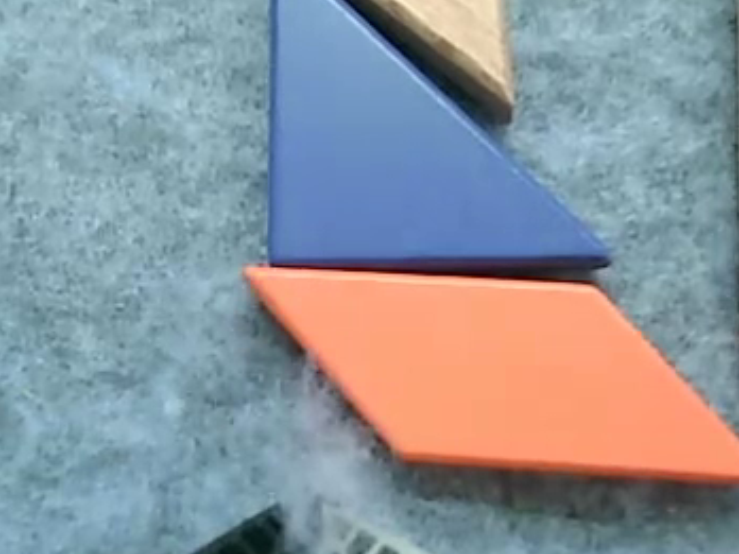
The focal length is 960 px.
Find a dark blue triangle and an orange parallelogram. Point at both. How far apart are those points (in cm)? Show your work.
Dark blue triangle: at (383, 162), depth: about 13.0 cm
Orange parallelogram: at (508, 378), depth: about 12.5 cm
Offset in the image plane: about 3.4 cm
Depth offset = 13.0 - 12.5 = 0.5 cm
Total distance = sqrt(offset in the image plane^2 + depth offset^2) = sqrt(3.4^2 + 0.5^2) = 3.4 cm
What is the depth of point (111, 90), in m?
0.14
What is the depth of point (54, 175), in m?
0.14
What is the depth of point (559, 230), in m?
0.13
